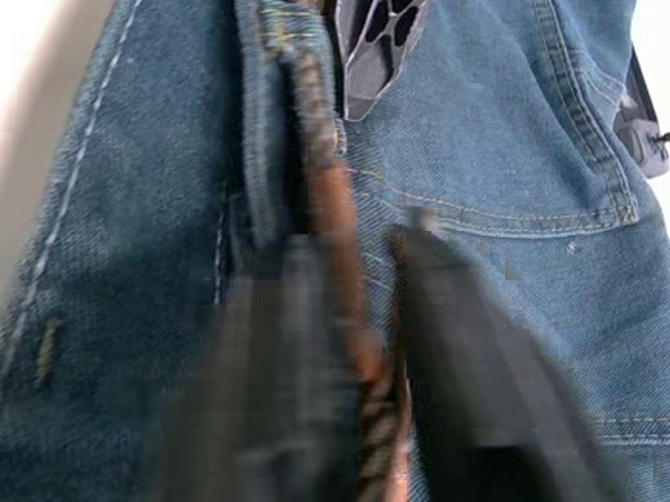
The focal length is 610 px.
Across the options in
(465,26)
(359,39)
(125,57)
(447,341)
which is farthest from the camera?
(465,26)

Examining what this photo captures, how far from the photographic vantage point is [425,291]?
77mm

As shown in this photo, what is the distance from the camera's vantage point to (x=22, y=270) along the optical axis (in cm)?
8.2

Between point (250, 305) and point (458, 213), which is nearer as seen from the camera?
point (250, 305)

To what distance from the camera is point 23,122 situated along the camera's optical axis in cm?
9.6

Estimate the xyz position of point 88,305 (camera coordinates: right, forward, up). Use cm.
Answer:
(-3.6, 8.7, -0.8)

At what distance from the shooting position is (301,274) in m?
0.08

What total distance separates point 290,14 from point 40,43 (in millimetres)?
45

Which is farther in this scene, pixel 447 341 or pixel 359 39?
pixel 359 39

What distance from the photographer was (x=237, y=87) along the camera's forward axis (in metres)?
0.11

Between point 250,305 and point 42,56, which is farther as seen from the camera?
point 42,56

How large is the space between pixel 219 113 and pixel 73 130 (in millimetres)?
28

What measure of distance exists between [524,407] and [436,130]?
5.80 inches

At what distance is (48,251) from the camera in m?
0.08

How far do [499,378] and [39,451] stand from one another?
5.9 centimetres

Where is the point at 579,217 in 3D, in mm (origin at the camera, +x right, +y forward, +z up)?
(97, 244, 13)

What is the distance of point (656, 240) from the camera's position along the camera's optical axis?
0.820 feet

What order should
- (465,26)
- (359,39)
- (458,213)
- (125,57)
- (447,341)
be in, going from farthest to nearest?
(465,26) > (458,213) > (359,39) > (125,57) > (447,341)

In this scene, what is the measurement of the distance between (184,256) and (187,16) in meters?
0.05

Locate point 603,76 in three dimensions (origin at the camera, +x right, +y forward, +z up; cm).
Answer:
(13.0, 29.2, 8.5)

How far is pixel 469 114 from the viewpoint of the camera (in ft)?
0.73

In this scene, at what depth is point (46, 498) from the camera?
0.258ft
